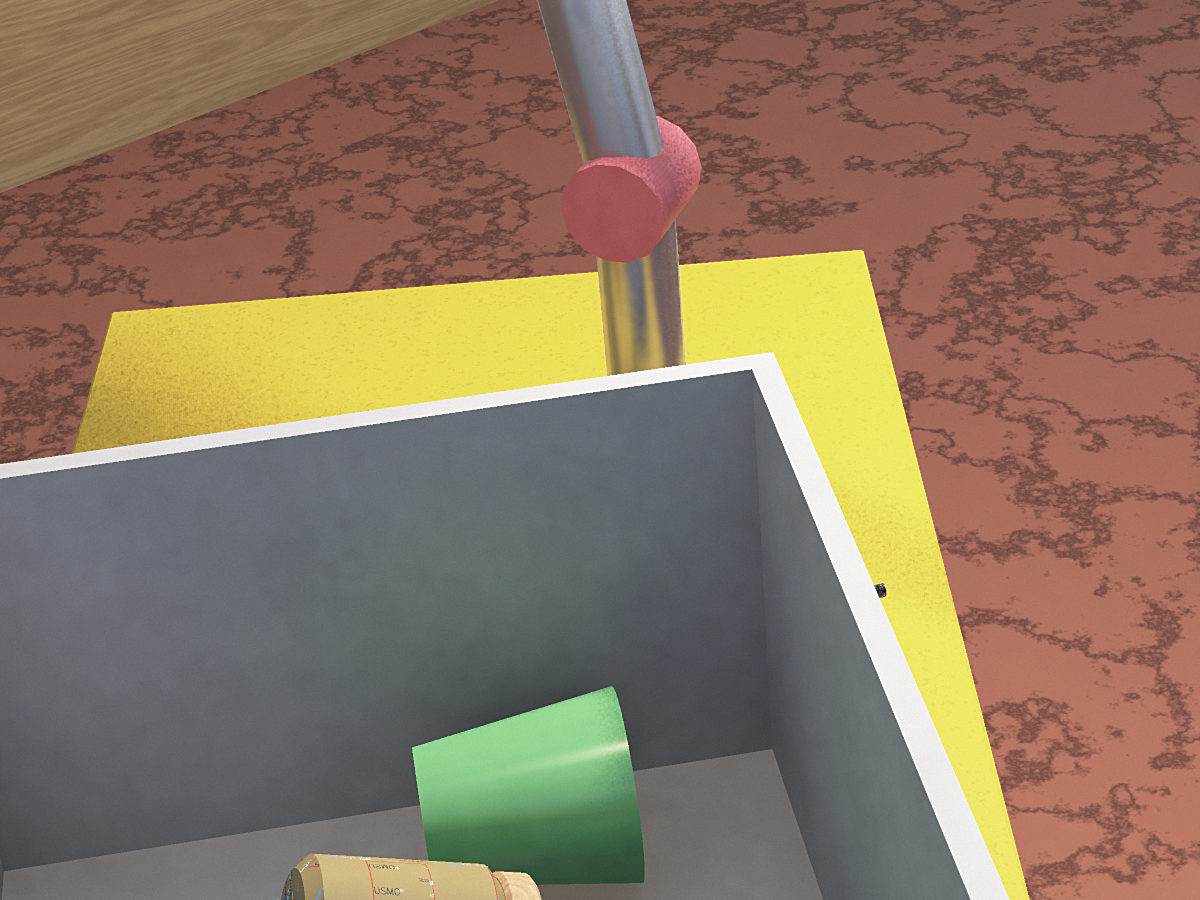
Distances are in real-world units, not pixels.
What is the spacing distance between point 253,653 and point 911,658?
347mm

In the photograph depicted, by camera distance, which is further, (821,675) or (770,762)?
(770,762)

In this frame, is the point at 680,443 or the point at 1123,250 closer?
the point at 680,443

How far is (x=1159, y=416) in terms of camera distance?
2823mm

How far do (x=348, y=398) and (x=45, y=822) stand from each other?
0.44 meters

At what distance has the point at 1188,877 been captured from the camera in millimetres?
2187

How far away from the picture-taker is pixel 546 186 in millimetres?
3443

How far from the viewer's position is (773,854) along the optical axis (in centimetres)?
116.8

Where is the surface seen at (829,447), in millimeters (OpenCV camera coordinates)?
(134, -1, 1469)

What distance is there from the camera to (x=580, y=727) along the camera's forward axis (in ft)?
3.67

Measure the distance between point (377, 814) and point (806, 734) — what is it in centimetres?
22.8

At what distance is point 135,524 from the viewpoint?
43.79 inches

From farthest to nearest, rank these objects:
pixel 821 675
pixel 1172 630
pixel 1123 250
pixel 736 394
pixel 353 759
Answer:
pixel 1123 250, pixel 1172 630, pixel 353 759, pixel 736 394, pixel 821 675

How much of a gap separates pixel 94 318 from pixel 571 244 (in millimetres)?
624

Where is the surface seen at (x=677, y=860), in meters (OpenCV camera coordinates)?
(0.036, 0.192, 1.170)

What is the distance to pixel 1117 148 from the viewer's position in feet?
11.17

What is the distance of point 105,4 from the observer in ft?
11.69
